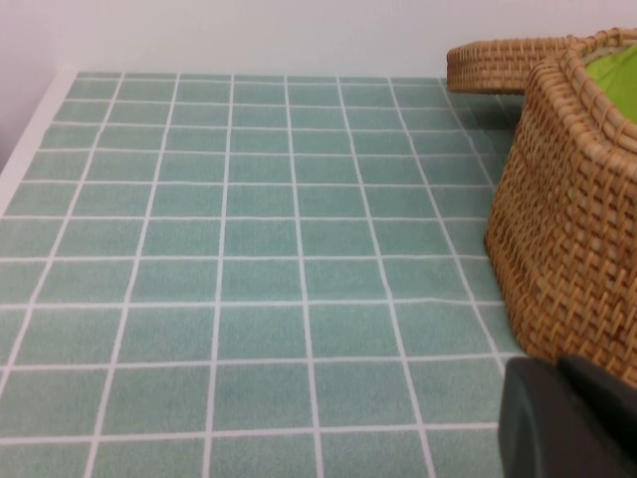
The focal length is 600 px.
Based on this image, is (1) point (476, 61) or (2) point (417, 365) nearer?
(2) point (417, 365)

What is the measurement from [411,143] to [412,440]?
331mm

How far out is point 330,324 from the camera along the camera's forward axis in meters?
0.385

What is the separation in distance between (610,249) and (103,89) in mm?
491

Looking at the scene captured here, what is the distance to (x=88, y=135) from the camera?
0.534m

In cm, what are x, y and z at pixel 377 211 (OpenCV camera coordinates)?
(5.1, -3.3, 48.9)

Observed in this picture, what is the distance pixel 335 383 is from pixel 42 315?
0.602ft

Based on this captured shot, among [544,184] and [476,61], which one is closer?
[544,184]

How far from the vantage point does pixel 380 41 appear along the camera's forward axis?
660 mm

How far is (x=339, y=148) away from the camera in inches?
22.07

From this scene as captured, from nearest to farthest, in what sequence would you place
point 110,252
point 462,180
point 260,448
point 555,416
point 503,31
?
point 555,416 → point 260,448 → point 110,252 → point 462,180 → point 503,31

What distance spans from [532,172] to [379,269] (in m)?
0.122

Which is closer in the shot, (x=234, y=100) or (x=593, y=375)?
(x=593, y=375)

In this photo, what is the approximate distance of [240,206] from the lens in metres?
0.475

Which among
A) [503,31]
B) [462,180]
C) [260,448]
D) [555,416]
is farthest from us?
[503,31]

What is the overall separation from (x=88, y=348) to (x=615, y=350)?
0.296m

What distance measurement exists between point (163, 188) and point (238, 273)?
0.118m

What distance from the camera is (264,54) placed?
65.1cm

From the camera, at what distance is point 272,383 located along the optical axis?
0.345 metres

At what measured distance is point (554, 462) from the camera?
75 mm

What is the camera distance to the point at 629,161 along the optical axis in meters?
0.295

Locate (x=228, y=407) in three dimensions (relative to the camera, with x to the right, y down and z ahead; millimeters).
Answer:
(-47, 85, 330)

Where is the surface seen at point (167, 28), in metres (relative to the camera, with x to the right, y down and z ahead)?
(-0.150, -0.228, 0.620)
